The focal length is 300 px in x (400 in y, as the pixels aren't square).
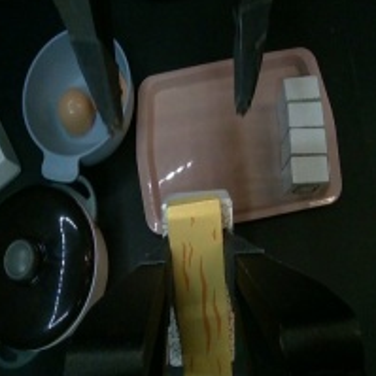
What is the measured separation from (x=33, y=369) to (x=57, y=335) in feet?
0.303

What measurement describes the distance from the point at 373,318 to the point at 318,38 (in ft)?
0.954

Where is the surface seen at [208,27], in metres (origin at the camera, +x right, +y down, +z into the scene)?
(0.031, -0.178, 0.442)

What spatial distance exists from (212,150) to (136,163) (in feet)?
0.339

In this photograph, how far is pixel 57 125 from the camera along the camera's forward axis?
0.413 m

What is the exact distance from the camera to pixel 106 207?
0.399m

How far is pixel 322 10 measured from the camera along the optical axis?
1.419 feet

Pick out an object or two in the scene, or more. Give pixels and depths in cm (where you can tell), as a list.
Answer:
- black lidded pot (33, 261): 30.0 cm
- blue bowl (44, 76): 41.1 cm
- egg sushi (201, 295)
- pink tray (235, 139): 40.1 cm

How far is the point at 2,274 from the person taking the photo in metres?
0.314

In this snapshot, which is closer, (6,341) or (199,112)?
(6,341)

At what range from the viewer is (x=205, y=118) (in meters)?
0.410

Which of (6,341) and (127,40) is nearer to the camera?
(6,341)

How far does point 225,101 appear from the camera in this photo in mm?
412

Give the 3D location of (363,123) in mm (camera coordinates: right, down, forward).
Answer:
(236, -65, 395)

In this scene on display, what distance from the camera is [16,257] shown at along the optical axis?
0.300 metres

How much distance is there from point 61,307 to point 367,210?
374mm

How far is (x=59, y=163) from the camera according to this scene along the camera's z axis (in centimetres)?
36.3
